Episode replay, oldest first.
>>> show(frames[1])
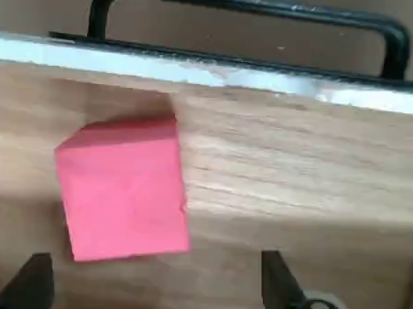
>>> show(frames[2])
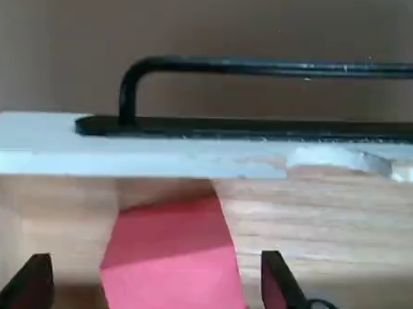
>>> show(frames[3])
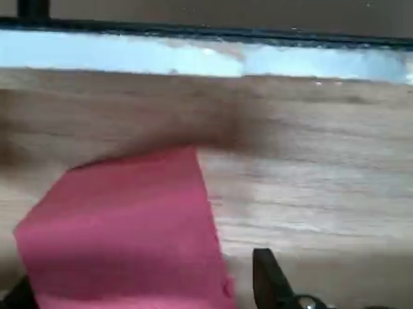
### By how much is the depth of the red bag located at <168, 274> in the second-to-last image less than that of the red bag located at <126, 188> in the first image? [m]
0.02 m

